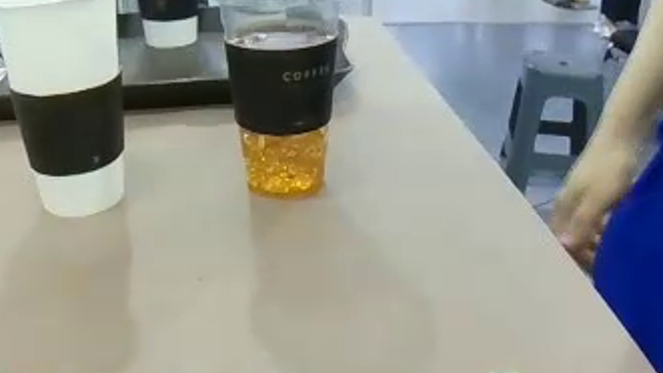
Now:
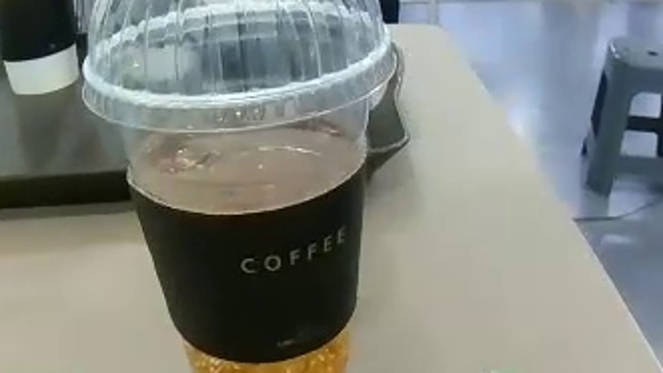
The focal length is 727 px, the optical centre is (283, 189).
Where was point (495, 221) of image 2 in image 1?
[406, 114]
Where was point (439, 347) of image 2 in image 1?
[374, 164]
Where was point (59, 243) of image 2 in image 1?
[131, 128]
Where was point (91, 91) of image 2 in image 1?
out of view
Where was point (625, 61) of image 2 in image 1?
[538, 69]
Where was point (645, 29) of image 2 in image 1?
[567, 48]
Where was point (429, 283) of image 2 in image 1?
[366, 140]
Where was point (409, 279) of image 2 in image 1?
[354, 138]
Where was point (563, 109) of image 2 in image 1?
[486, 118]
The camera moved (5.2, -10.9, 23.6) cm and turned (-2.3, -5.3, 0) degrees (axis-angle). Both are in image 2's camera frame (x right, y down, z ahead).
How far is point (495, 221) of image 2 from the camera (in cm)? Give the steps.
Match in image 1: (406, 114)
Lens distortion: small
Corrected for the turn = (406, 114) rotated by (2.3, 5.3, 0) degrees = (477, 83)
Shift in y = 83 - 221 = -138 px
Pixels from centre = 83 - 189 = -106 px
Depth = (focal length × move down - pixels from centre × move ahead) / shift = (727 × (-10.9) - (-106) × 23.6) / (-138) = (-7924.3 - (-2501.6)) / (-138) = -5422.7 / (-138) = 39.3 cm
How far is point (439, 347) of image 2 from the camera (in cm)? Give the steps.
Match in image 1: (374, 164)
Lens distortion: small
Corrected for the turn = (374, 164) rotated by (2.3, 5.3, 0) degrees = (444, 134)
Shift in y = 134 - 347 = -213 px
Pixels from centre = 134 - 189 = -55 px
Depth = (focal length × move down - pixels from centre × move ahead) / shift = (727 × (-10.9) - (-55) × 23.6) / (-213) = (-7924.3 - (-1298)) / (-213) = -6626.3 / (-213) = 31.1 cm
